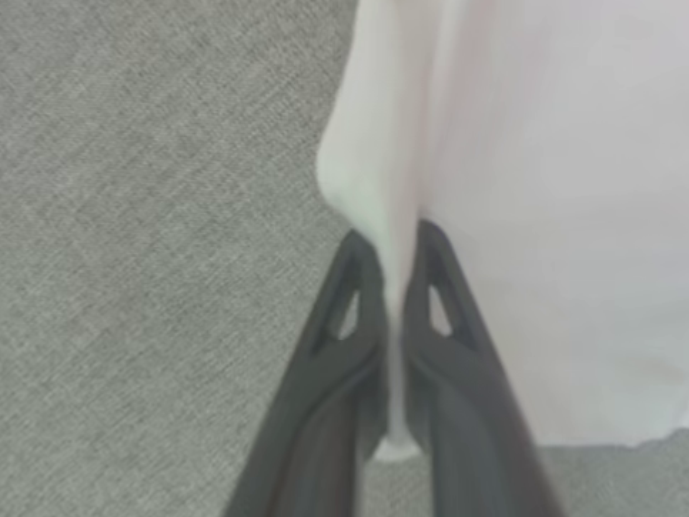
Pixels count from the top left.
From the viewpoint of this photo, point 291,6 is 17.4 cm away.
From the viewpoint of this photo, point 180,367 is 19.6 cm away.
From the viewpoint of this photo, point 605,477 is 17.5 cm away.
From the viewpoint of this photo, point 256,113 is 18.0 cm away.
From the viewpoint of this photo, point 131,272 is 19.5 cm away.
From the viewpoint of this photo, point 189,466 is 20.0 cm away.
